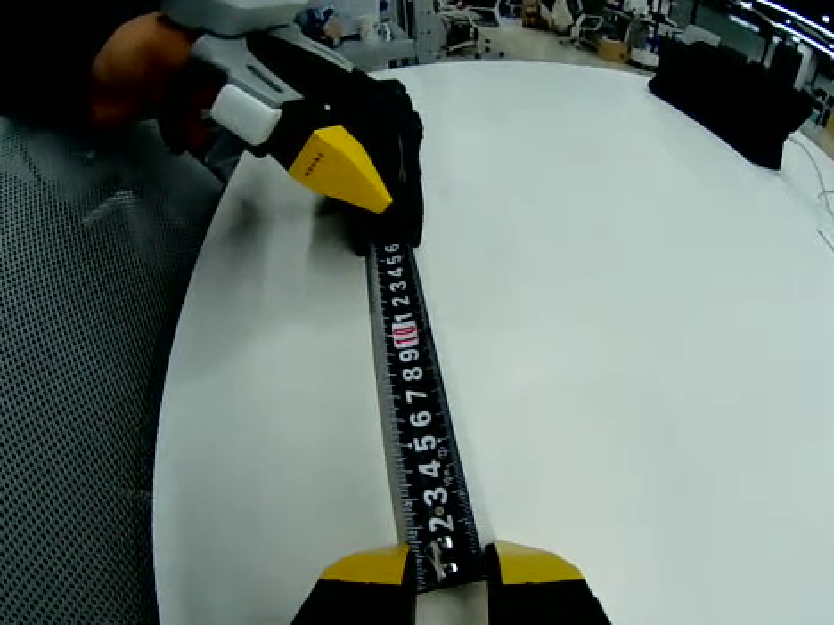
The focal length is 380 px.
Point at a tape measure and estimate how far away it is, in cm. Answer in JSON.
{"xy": [423, 463], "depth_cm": 12.9}
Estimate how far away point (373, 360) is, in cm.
16.8
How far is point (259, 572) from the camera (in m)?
0.120
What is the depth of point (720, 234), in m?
0.211
